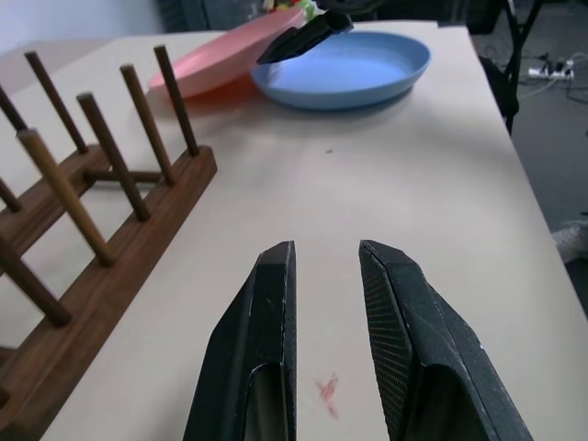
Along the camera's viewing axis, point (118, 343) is 0.181 meters out.
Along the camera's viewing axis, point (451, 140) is 0.293 meters out.
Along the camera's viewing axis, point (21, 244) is 0.237 meters out.
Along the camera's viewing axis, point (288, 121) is 0.346 meters out.
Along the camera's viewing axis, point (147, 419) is 0.151 meters out.
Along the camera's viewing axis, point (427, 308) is 0.069 meters out.
